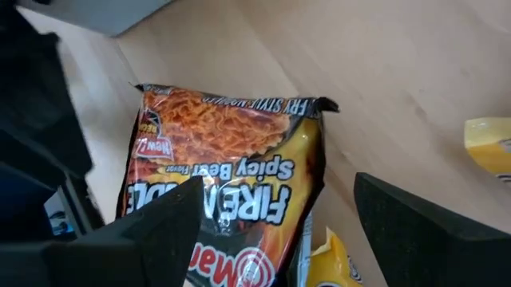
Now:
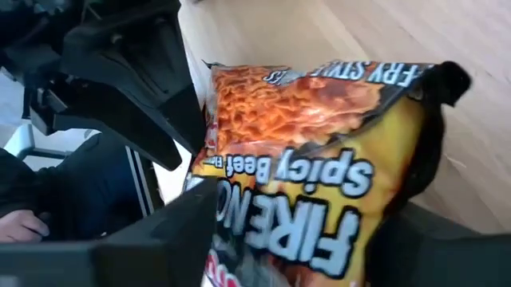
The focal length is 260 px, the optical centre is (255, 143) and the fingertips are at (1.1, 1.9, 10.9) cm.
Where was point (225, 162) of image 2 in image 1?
[191, 169]
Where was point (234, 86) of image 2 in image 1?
[179, 108]
